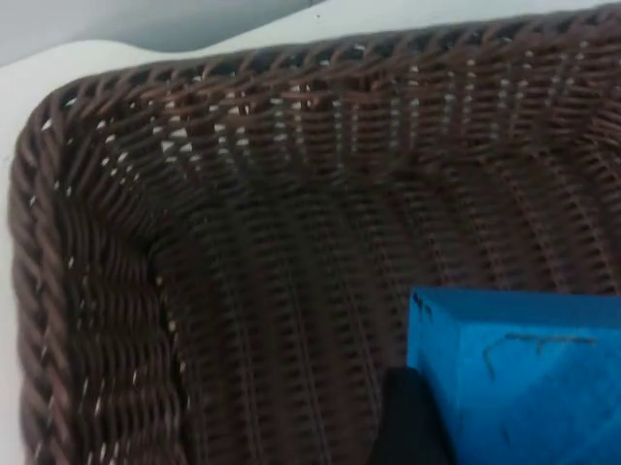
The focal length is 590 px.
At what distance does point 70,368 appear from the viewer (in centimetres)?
18.3

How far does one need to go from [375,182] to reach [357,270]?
4.2cm

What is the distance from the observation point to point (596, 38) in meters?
0.232

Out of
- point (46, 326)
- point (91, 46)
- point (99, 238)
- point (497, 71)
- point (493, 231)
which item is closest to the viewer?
point (46, 326)

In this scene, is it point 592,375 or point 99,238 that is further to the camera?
point 99,238

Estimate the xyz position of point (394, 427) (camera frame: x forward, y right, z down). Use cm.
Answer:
(9.1, 1.2, 2.8)

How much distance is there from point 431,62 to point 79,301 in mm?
151

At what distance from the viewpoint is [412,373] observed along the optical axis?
0.113 meters

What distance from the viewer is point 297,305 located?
24.4cm

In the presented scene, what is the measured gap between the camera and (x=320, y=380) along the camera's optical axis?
236mm

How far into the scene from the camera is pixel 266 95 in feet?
0.718

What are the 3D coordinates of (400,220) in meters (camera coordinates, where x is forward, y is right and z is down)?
(0.260, 0.038, -0.010)

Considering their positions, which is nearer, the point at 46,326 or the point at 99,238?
the point at 46,326

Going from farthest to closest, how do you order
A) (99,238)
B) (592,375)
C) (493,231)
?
(493,231) → (99,238) → (592,375)

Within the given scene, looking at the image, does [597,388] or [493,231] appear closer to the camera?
[597,388]

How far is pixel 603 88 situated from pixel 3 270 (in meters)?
0.266

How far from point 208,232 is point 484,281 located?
0.119m

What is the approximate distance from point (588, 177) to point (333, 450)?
166 millimetres

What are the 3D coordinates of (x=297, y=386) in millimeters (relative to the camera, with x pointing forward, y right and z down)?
(105, -3, 25)

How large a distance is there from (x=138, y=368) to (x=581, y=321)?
0.542ft

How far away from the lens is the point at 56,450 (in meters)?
0.172

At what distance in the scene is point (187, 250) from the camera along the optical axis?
0.813 feet

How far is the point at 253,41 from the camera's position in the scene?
29.7cm
